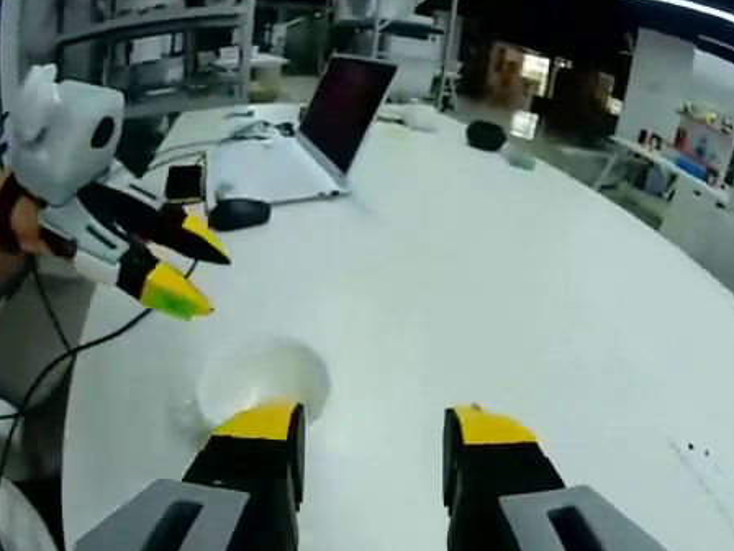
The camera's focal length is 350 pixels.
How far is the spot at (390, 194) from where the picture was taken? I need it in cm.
63.9 centimetres

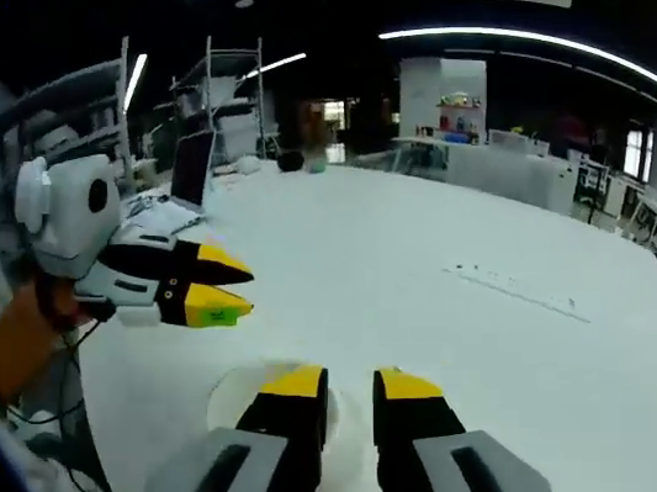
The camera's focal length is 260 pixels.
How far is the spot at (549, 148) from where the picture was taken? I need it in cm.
326.9 centimetres

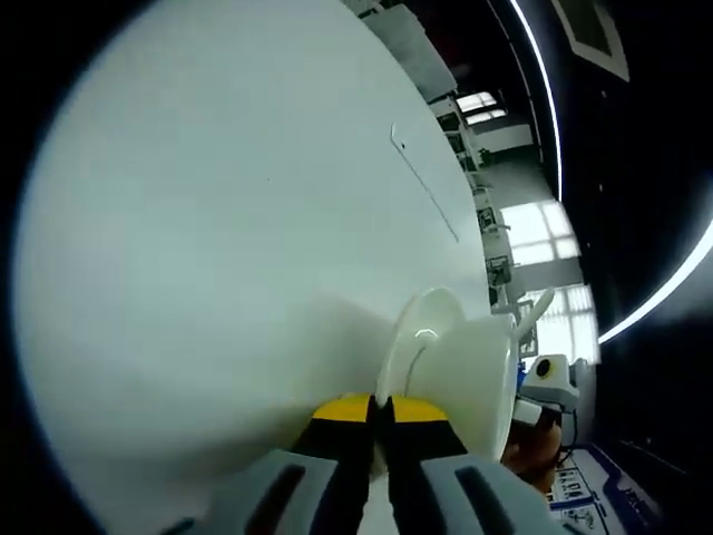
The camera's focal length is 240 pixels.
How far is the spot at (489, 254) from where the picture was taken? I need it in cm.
463.5 centimetres

